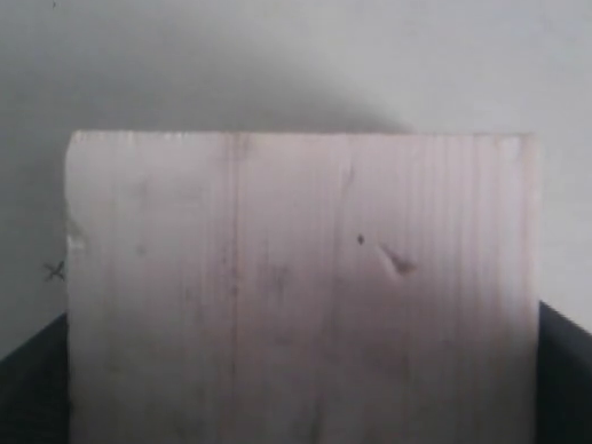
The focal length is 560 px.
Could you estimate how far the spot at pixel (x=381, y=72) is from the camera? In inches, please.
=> 6.6
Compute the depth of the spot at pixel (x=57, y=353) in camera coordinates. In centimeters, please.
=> 9.1
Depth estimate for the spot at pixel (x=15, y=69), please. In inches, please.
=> 6.9
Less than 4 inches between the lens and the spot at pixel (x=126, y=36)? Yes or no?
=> no
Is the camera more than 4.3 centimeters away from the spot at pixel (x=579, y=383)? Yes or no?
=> yes
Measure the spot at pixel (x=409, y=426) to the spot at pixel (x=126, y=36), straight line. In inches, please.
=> 5.8
